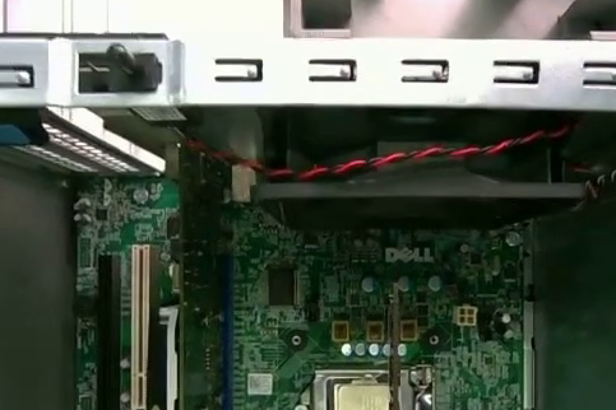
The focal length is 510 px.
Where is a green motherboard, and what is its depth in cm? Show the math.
Position in the image: (276, 392)
Edges: (78, 362), (523, 364)
Apparent span = √((523 - 78)² + (364 - 362)²) = 445 px
Real span ≈ 24.3 cm
Depth = focal length · real span / apparent span = 510 · 24.3 / 445 = 27.8 cm
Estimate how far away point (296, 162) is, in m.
0.136
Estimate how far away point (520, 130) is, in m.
0.133
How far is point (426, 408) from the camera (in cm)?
27.3
